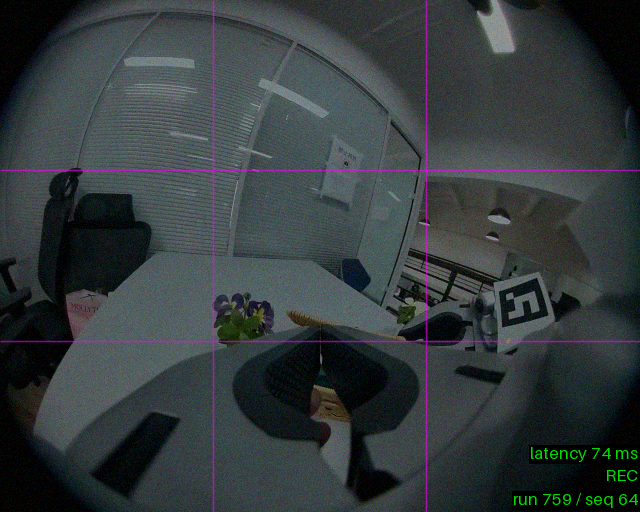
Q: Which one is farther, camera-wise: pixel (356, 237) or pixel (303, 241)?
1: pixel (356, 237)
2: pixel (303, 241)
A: 1
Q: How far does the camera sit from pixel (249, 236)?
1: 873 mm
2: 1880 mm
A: 1
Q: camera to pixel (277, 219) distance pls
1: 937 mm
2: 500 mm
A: 1
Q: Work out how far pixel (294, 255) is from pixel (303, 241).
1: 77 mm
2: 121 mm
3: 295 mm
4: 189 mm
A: 2
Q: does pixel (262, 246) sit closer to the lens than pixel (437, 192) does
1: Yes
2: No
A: 1
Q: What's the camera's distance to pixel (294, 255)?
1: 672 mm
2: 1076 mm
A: 2
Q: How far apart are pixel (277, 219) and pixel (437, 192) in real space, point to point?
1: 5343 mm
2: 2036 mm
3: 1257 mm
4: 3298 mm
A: 1
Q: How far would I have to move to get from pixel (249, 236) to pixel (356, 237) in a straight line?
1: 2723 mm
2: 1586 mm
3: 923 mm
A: 3
